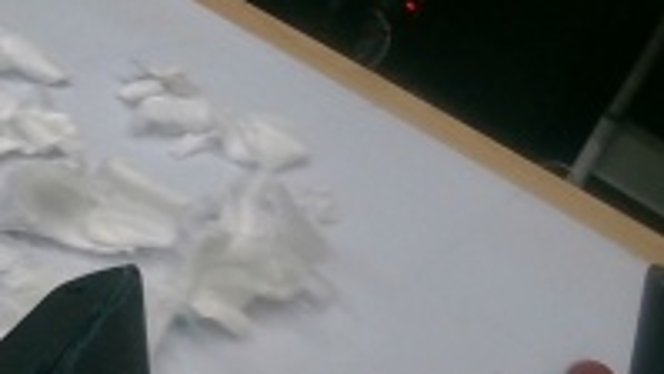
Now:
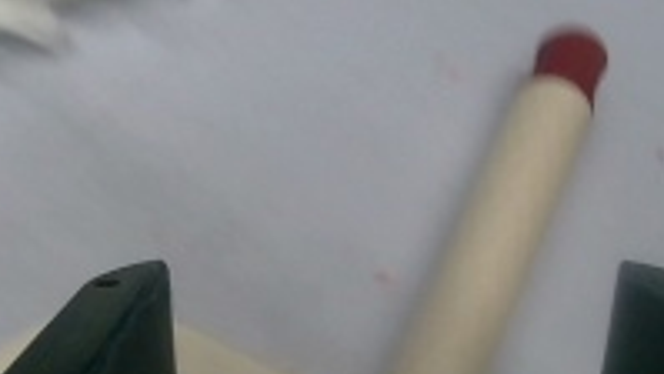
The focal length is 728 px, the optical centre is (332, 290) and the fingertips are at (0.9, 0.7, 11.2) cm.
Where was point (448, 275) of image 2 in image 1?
out of view
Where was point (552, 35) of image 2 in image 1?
[576, 366]
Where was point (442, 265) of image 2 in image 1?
out of view
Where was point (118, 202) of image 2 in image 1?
out of view
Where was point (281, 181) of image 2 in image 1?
out of view
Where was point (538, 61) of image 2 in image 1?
out of view
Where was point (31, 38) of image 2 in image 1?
[229, 328]
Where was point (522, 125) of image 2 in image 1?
out of view
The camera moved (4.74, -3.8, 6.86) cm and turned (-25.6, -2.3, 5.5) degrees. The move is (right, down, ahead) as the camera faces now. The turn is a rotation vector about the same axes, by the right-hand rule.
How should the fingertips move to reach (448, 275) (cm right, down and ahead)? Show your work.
Match in image 1: out of view, so can't triangulate
Estimated depth ≈ 18.5 cm
Right of the camera = (x - centre x) * depth / focal length = (448 - 332) * 18.5 / 728 = 2.9 cm
Down from the camera = (y - centre y) * depth / focal length = (275 - 290) * 18.5 / 728 = -0.4 cm
From the fingertips = (right, down, depth) - fingertips = (2.9, -0.4, 18.5) - (0.9, 0.7, 11.2) = (2.0, -1.1, 7.3) cm
Between the fingers? no
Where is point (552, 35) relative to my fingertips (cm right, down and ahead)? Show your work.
Match in image 1: (576, 366)
Lens distortion: small
Without the rotation = (576, 366) rotated by (25.6, 2.3, -5.5) degrees = (616, 1)
Shift in x = 616 - 552 = 64 px
Pixels from centre = 616 - 332 = 284 px
Depth = (focal length * move right - pixels from centre * move ahead) / shift = (728 * 4.74 - 284 * 6.86) / 64 = (3450.72 - 1948.24) / 64 = 1502.48 / 64 = 23.5 cm
Right of the camera = (x - centre x) * depth / focal length = (552 - 332) * 23.5 / 728 = 7.1 cm
Down from the camera = (y - centre y) * depth / focal length = (35 - 290) * 23.5 / 728 = -8.2 cm
From the fingertips = (right, down, depth) - fingertips = (7.1, -8.2, 23.5) - (0.9, 0.7, 11.2) = (6.2, -8.9, 12.3) cm
Between the fingers? no
